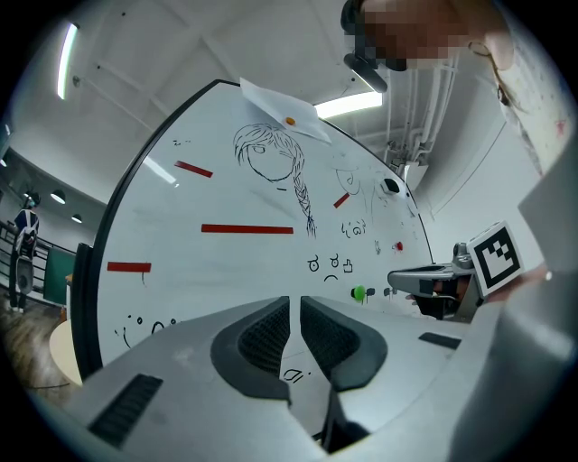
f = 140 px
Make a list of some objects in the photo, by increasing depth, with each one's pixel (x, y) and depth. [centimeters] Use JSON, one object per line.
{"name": "red magnetic strip", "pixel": [205, 227], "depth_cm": 15.6}
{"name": "red magnetic strip", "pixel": [206, 173], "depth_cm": 17.8}
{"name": "whiteboard", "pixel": [228, 207], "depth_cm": 17.9}
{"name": "green round magnet", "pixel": [358, 292], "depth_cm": 22.5}
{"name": "black whiteboard eraser", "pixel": [392, 186], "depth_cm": 46.3}

